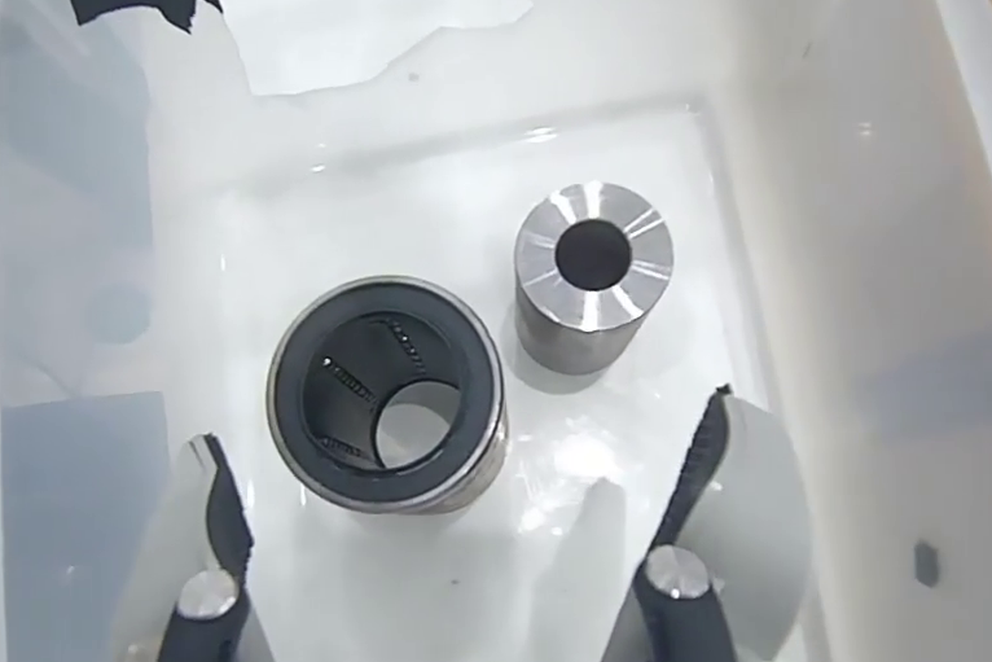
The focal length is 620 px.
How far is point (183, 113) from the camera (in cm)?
18.1
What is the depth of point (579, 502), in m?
0.191
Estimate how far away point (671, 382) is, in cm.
19.3
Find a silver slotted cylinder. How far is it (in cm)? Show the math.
Position in the image: (592, 251)
Opposite edges: (520, 231), (644, 318)
Size in pixels = √((644 - 520)² + (318 - 231)²) = 151 px
Actual size ≈ 3.7 cm
Depth = focal length · actual size / size in pixels = 620 · 3.7 / 151 = 15.2 cm
